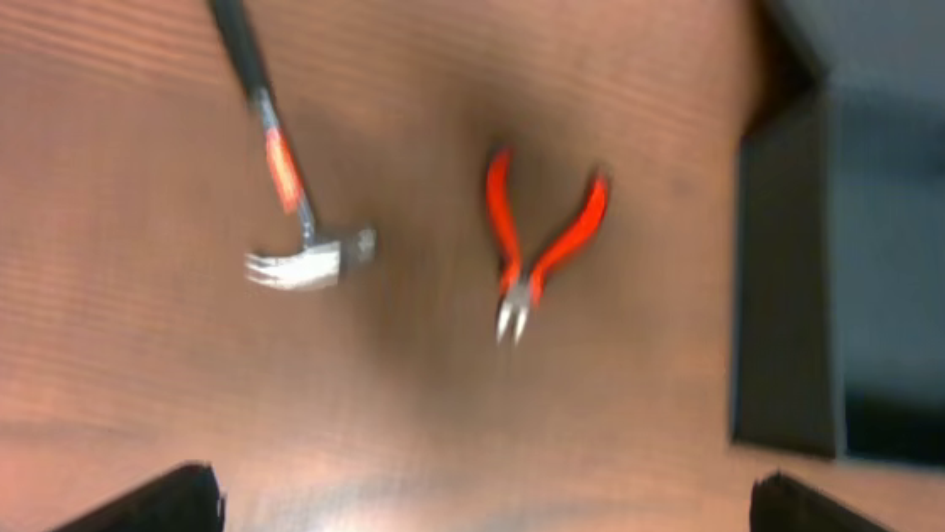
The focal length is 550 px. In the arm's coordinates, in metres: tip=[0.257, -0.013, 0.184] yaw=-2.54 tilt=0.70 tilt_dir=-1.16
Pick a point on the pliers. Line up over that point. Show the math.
Pliers: at (522, 276)
Going straight down, the gripper lands at: (428, 453)
Offset right in the image ≈ 0.046 m
Offset up in the image ≈ 0.094 m
Image right, in the arm's axes = (cos(yaw), sin(yaw)) = (cos(-2.54), sin(-2.54)) = (-0.824, -0.566)
Image up, in the arm's axes = (-sin(yaw), cos(yaw)) = (0.566, -0.824)
Move = offset right × image right + offset up × image up = 0.046 × (-0.824, -0.566) + 0.094 × (0.566, -0.824) = (0.015, -0.103) m
Target = tip + move = (0.257, -0.013) + (0.015, -0.103) = (0.272, -0.116) m
Length of the move = √(0.015² + (-0.103)²) = 0.104 m
Lined up already (within 0.02 m)? 0.104 ≥ 0.02, so no
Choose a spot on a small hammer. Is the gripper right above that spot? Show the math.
Small hammer: at (311, 269)
Going straight down, the gripper lands at: (428, 453)
Offset right in the image ≈ -0.064 m
Offset up in the image ≈ 0.091 m
Image right, in the arm's axes = (cos(yaw), sin(yaw)) = (cos(-2.54), sin(-2.54)) = (-0.824, -0.566)
Image up, in the arm's axes = (-sin(yaw), cos(yaw)) = (0.566, -0.824)
Move = offset right × image right + offset up × image up = -0.064 × (-0.824, -0.566) + 0.091 × (0.566, -0.824) = (0.104, -0.039) m
Target = tip + move = (0.257, -0.013) + (0.104, -0.039) = (0.361, -0.052) m
Length of the move = √(0.104² + (-0.039)²) = 0.111 m
Lined up (within 0.02 m)? 0.111 ≥ 0.02, so no
